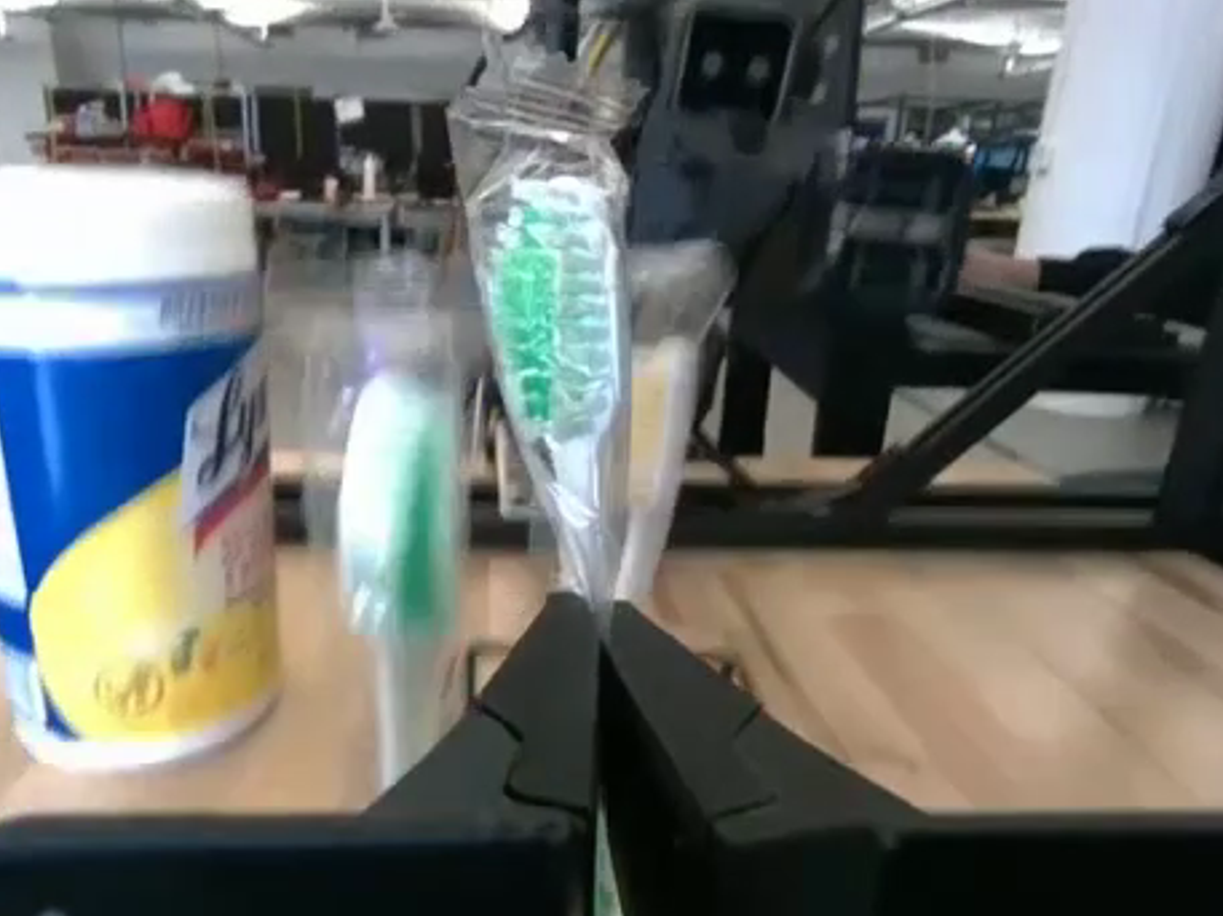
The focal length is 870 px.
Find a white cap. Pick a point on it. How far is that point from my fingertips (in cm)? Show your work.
Where the fingertips would meet: pixel (591, 635), depth ≈ 11.0 cm
White cap: pixel (30, 223), depth ≈ 26.8 cm
Ahead = object depth - fingertip depth = 26.8 - 11.0 = 15.8 cm
Right of the fingertips ≈ -15.9 cm
Down from the fingertips ≈ -10.0 cm
Total distance = sqrt(ahead^2 + right^2 + down^2) = sqrt(15.8^2 + (-15.9)^2 + (-10.0)^2) = 24.5 cm
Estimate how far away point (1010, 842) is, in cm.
3.5
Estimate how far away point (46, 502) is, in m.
0.290
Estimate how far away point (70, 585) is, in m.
0.299
